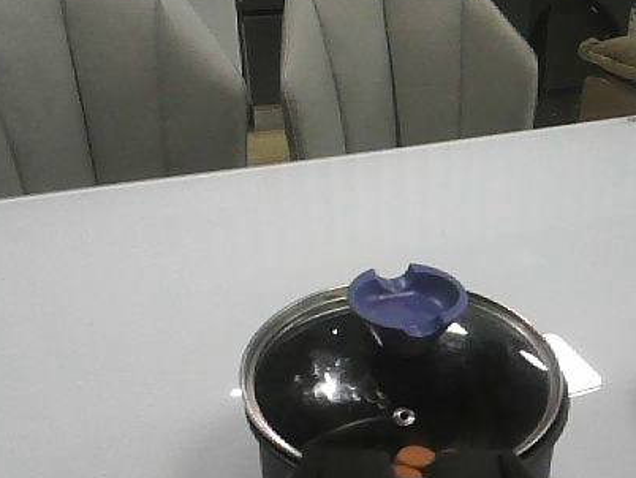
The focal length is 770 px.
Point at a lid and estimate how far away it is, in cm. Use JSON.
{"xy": [302, 394], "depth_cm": 40.2}
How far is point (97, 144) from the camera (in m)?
1.315
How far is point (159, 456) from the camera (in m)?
0.489
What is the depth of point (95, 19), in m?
1.258
